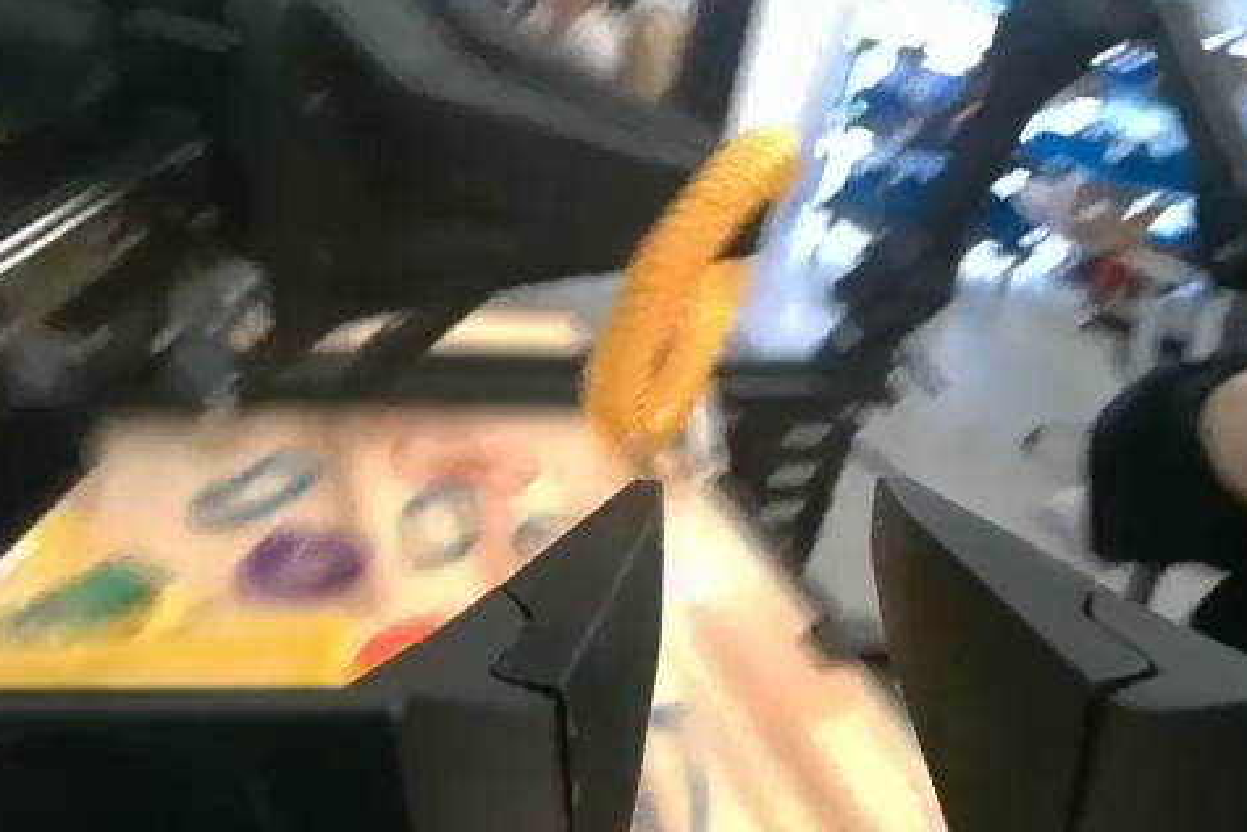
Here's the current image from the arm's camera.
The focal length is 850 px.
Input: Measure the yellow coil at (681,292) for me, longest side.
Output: approx. 5.3 cm
